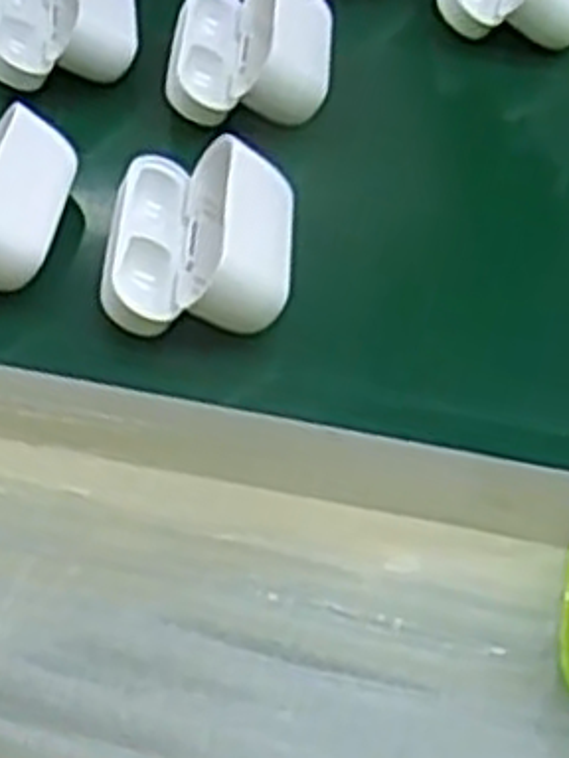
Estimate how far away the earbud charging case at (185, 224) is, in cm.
38.1
